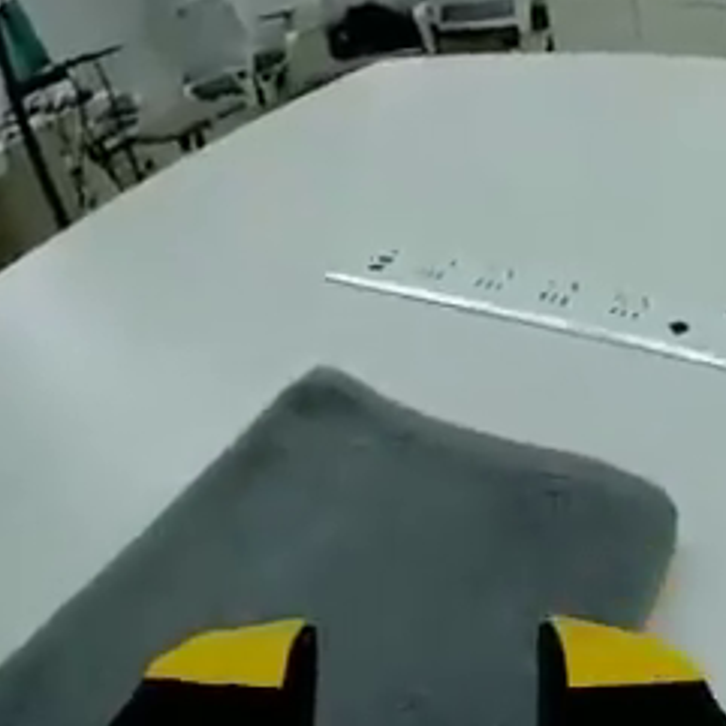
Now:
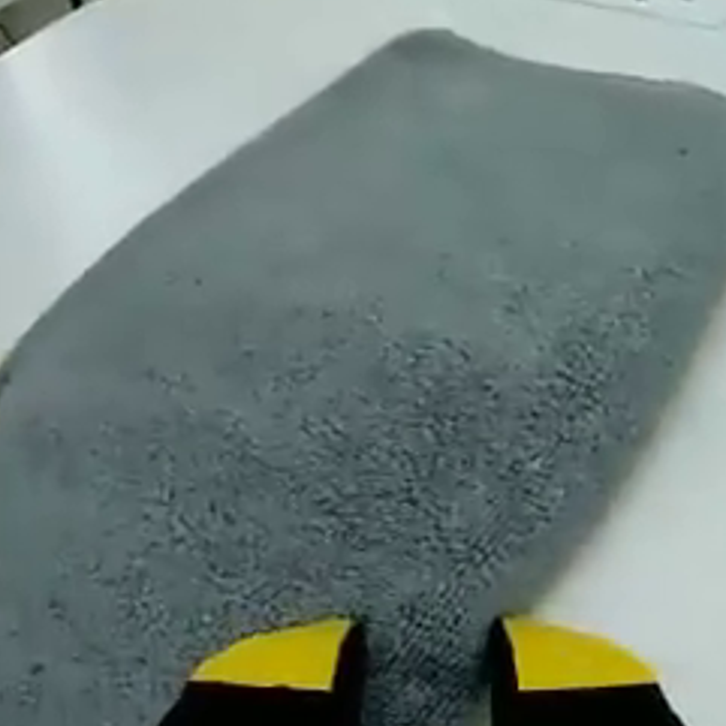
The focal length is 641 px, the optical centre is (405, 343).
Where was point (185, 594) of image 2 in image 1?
out of view
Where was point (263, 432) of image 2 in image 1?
out of view
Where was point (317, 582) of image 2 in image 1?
out of view
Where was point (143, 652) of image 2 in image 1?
out of view
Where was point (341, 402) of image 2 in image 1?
out of view
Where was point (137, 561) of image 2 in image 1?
out of view
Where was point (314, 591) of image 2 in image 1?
out of view
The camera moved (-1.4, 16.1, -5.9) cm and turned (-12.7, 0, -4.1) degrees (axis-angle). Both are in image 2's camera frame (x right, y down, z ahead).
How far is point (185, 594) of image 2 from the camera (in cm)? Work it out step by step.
Match in image 1: out of view, so can't triangulate
Depth ≈ 12.5 cm
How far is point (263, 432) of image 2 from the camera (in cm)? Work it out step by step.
Match in image 1: out of view, so can't triangulate
Depth ≈ 15.1 cm
